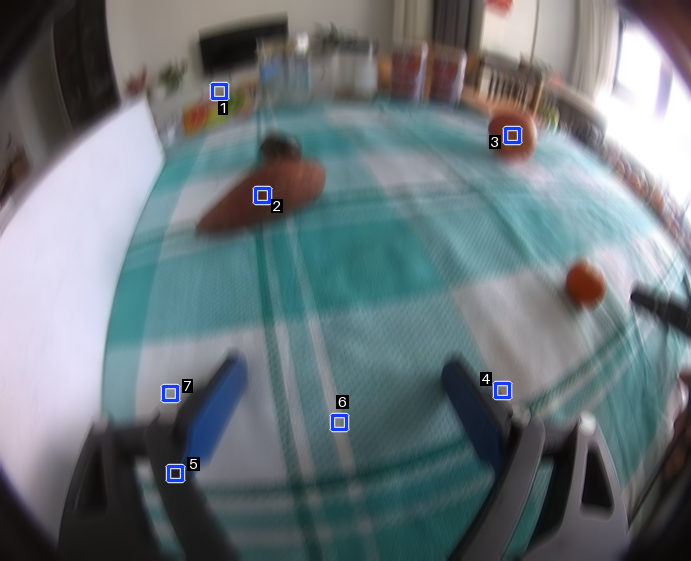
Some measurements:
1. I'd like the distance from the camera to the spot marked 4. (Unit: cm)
10.4 cm
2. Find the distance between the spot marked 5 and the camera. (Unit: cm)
4.3 cm
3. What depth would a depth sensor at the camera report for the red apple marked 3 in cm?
23.2 cm
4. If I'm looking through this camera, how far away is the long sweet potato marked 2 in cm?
14.9 cm
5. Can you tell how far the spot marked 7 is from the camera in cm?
10.1 cm
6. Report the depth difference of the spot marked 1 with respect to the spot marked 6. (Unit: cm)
169.2 cm
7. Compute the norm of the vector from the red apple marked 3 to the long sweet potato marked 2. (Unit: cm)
29.2 cm
